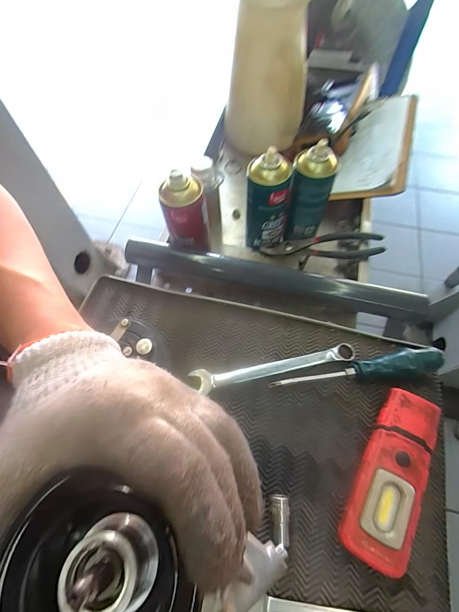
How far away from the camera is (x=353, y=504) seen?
28.1 cm

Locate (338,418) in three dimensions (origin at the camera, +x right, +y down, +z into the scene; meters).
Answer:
(0.121, 0.125, 0.340)

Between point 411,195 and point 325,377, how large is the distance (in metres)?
1.851

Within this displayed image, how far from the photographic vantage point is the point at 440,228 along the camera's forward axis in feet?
4.937

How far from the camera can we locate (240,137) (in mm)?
680

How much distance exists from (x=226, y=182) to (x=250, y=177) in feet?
0.764

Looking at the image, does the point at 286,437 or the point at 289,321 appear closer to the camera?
the point at 286,437

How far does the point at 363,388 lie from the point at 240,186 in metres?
0.475

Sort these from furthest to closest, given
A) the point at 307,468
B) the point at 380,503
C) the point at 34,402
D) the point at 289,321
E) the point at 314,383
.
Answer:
the point at 289,321
the point at 314,383
the point at 307,468
the point at 380,503
the point at 34,402

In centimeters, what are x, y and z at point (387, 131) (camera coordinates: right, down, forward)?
(30.1, -33.5, 58.4)

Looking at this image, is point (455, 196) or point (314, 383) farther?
point (455, 196)

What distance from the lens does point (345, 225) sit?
57.9 centimetres

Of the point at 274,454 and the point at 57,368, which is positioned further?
the point at 274,454

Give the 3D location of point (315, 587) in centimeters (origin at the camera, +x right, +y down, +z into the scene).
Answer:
(7.8, 25.6, 27.8)

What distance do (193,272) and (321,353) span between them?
22.4cm

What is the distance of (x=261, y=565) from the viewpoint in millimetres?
211

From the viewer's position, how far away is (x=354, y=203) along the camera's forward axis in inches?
23.37

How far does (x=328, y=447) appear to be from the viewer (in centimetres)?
32.8

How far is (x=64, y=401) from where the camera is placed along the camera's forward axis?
0.164m

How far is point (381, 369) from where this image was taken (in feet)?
1.119

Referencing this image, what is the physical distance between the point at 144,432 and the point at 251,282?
0.331m

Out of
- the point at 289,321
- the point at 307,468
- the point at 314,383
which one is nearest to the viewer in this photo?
the point at 307,468

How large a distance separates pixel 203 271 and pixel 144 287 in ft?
0.307
